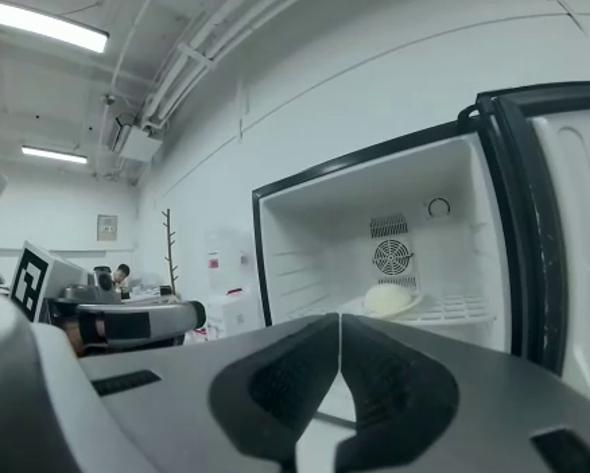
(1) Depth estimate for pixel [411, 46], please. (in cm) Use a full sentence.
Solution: The camera sees pixel [411, 46] at a depth of 69.4 centimetres.
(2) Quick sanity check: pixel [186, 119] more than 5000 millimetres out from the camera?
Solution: No
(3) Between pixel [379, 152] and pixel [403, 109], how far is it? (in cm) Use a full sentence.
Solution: Pixel [403, 109] and pixel [379, 152] are 81.7 centimetres apart.
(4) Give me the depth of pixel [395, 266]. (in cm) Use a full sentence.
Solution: In camera coordinates, pixel [395, 266] has a depth of 41.4 centimetres.
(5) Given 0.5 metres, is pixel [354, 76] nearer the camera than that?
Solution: No
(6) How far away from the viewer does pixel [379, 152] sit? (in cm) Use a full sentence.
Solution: In this image, the depth of pixel [379, 152] is roughly 24.2 centimetres.
